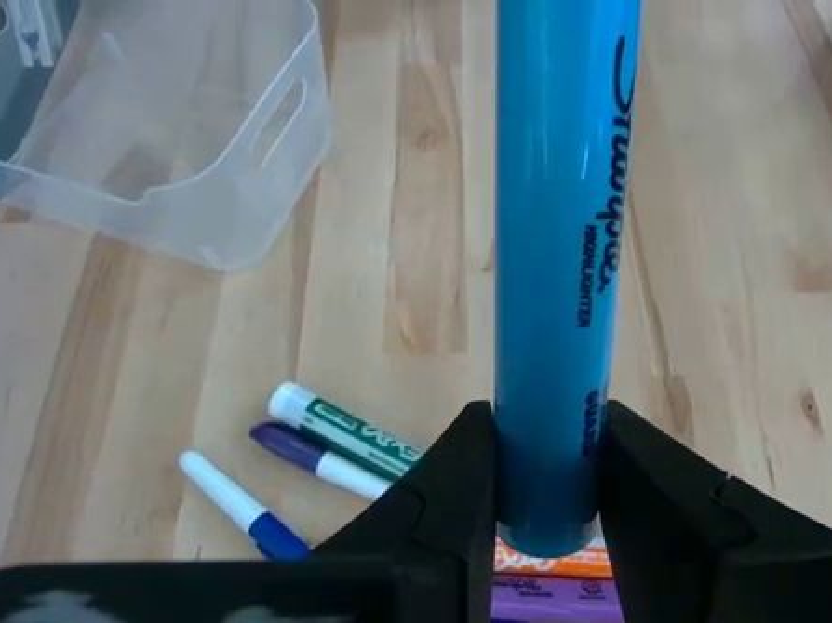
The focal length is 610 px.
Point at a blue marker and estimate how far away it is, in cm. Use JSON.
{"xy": [568, 39], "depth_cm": 6.6}
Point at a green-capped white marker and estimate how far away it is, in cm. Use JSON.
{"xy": [354, 437], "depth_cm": 27.4}
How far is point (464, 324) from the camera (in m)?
0.32
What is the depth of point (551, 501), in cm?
9.4
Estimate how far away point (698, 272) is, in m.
0.34
